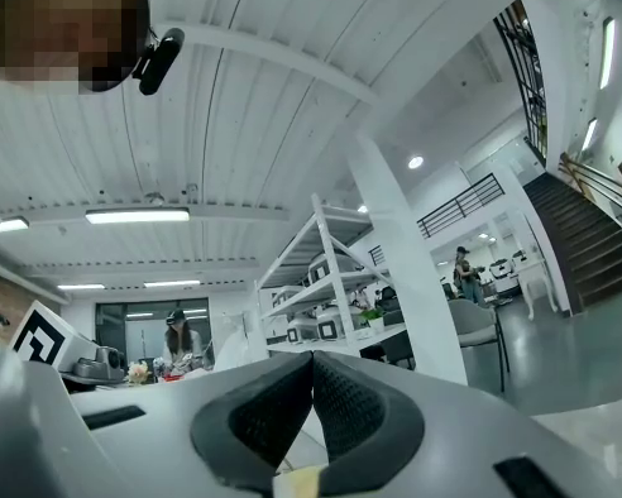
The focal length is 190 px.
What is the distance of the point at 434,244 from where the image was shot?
572.3 cm

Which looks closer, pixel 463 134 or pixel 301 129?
pixel 301 129

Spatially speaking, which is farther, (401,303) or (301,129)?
(301,129)

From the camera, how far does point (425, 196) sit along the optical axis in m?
6.202

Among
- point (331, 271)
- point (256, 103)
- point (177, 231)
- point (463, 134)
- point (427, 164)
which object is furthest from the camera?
point (427, 164)

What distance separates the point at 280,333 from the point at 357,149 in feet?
17.730

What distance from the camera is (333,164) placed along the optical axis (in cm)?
189.1

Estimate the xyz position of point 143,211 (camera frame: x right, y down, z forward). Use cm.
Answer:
(-172.7, -40.3, 160.3)

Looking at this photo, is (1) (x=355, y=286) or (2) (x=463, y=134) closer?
(1) (x=355, y=286)

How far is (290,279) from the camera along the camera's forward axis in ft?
8.235

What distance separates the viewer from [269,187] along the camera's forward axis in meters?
2.335

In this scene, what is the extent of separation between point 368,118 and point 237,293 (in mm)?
5080

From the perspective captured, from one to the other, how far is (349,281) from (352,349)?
20.45 inches

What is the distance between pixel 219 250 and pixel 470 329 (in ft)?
12.789

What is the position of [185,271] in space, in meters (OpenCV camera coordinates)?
(-2.621, 0.436, 3.561)

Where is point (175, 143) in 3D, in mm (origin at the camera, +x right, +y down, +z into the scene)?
(-1250, -983, 1437)

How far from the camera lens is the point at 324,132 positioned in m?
1.762

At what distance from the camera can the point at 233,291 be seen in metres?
5.098

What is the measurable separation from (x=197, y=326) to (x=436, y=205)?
831.5 centimetres

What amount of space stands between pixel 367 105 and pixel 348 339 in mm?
1826

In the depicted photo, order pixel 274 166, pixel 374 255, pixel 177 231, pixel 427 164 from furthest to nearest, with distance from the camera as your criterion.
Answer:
pixel 374 255, pixel 427 164, pixel 177 231, pixel 274 166

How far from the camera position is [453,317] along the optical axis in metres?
1.109

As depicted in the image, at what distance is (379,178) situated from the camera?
1.371 metres
